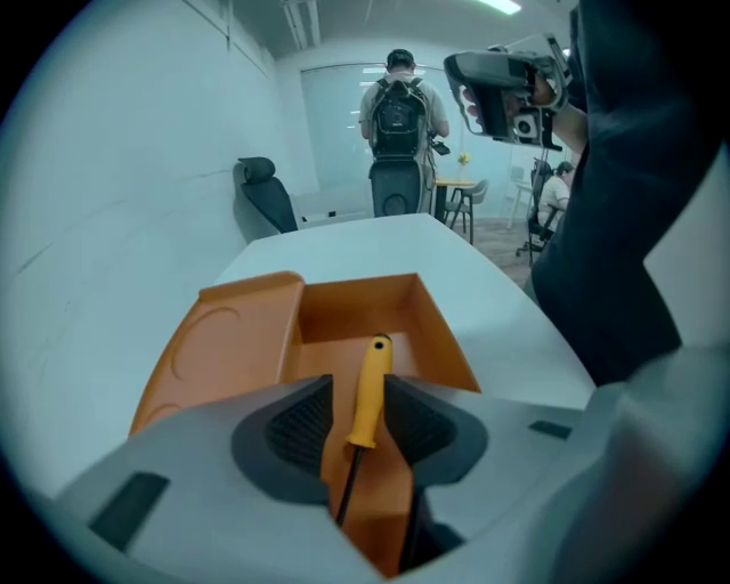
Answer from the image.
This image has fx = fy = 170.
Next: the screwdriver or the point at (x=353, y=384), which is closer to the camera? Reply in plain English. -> That would be the screwdriver.
